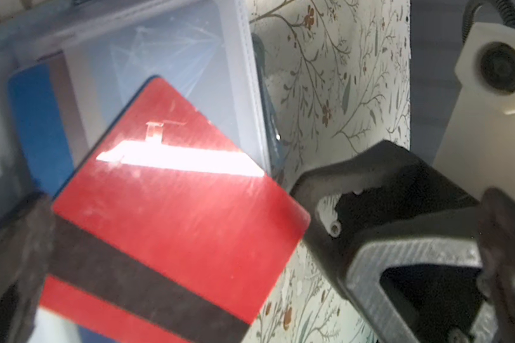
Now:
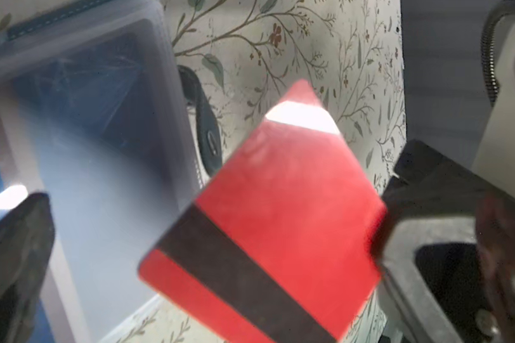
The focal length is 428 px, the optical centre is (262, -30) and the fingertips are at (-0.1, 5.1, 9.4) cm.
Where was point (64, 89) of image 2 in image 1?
[140, 61]
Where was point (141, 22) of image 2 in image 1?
out of view
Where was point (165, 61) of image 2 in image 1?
[244, 35]
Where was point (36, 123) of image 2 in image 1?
[109, 98]
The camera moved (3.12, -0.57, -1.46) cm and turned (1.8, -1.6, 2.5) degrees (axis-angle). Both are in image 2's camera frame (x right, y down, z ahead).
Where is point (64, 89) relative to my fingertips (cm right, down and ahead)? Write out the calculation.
In image 1: (140, 61)
Lens distortion: small
With the camera's turn undone = (140, 61) rotated by (-1.8, 1.6, -2.5) degrees = (156, 79)
Disparity in x = 156 - 64 = 92 px
Pixels from centre = 156 - 262 = -106 px
Depth = (focal length × move right - pixels from centre × move ahead) / disparity = (428 × 3.12 - (-106) × (-1.46)) / 92 = (1335.36 - 154.76) / 92 = 1180.6 / 92 = 12.8 cm
Right of the camera ≈ -5.9 cm
Down from the camera ≈ 3.3 cm
From the fingertips = (right, down, depth) - fingertips = (-5.9, 3.3, 12.8) - (-0.1, 5.1, 9.4) = (-5.8, -1.8, 3.4) cm
Between the fingers? no
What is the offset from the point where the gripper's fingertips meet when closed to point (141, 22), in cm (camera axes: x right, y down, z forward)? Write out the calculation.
In image 1: out of view, so can't triangulate
Depth by eye ≈ 14.1 cm
Right of the camera = (x - centre x) × depth / focal length = (141 - 262) × 14.1 / 428 = -4.0 cm
Down from the camera = (y - centre y) × depth / focal length = (22 - (-30)) × 14.1 / 428 = 1.7 cm
From the fingertips = (right, down, depth) - fingertips = (-4.0, 1.7, 14.1) - (-0.1, 5.1, 9.4) = (-3.9, -3.4, 4.7) cm
Between the fingers? no
